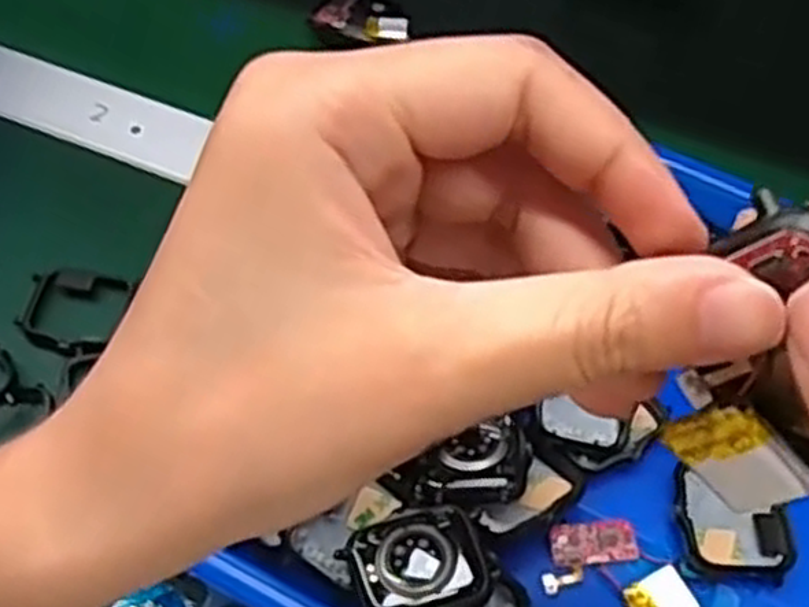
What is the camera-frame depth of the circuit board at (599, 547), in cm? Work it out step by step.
Edge pixels: (549, 549), (636, 536)
Physical span parallel to the image plane ≈ 3.0 cm
Apparent span = √((636 - 549)² + (549 - 536)²) = 88 px
Focal length ≈ 1000 px
Depth = focal length × physical span / apparent span = 1000 × 3.0 / 88 = 34.1 cm
